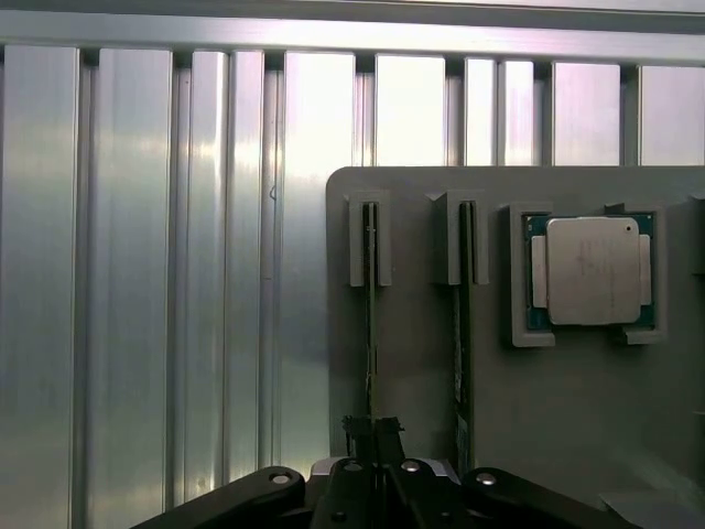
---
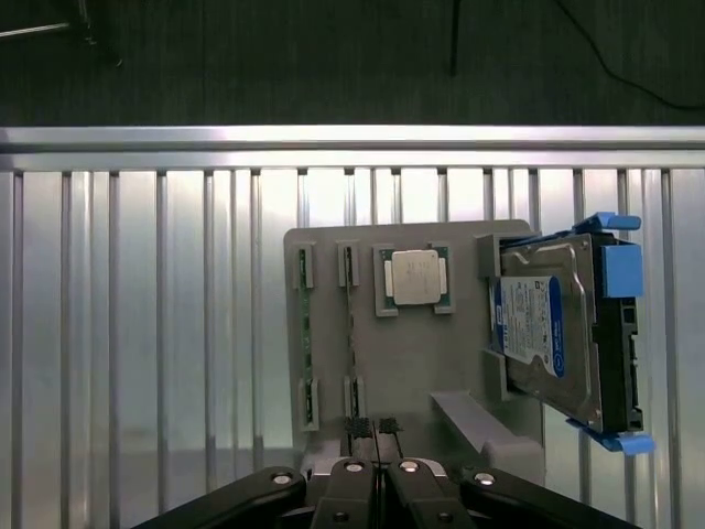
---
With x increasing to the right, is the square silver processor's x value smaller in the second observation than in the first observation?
yes
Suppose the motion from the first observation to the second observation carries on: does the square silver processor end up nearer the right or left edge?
left
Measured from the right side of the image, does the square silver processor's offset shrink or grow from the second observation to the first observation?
shrink
